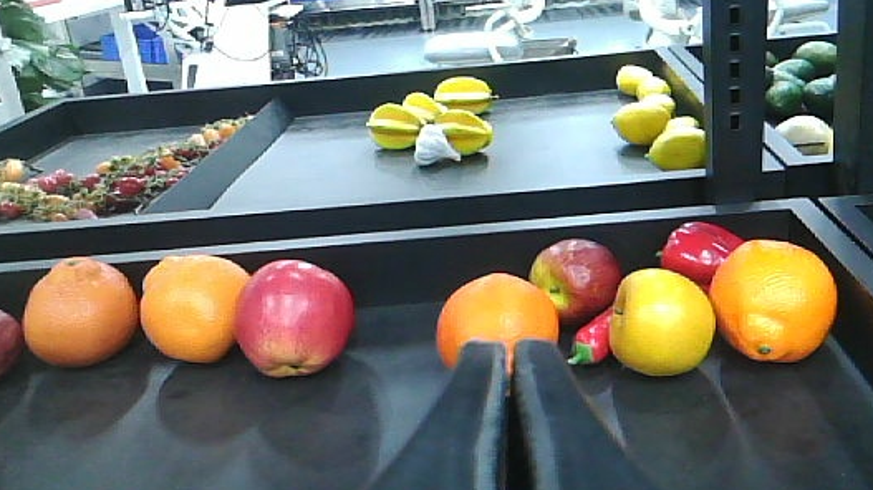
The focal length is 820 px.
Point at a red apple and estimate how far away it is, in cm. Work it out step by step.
Pixel: (295, 320)
Edge pixels: (236, 318), (353, 318)
Span in pixels = 353 − 236 = 117 px
Real span ≈ 9.4 cm
Distance from the camera = focal length × real span ÷ span in pixels = 820 × 9.4 ÷ 117 = 65.9 cm
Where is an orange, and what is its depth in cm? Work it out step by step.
Pixel: (772, 292)
Edge pixels: (768, 360), (777, 240)
Span in pixels = √((777 − 768)² + (360 − 240)²) = 120 px
Real span ≈ 9.5 cm
Distance from the camera = focal length × real span ÷ span in pixels = 820 × 9.5 ÷ 120 = 64.9 cm
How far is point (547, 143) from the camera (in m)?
1.272
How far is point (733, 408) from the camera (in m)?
0.599
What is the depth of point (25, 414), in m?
0.675
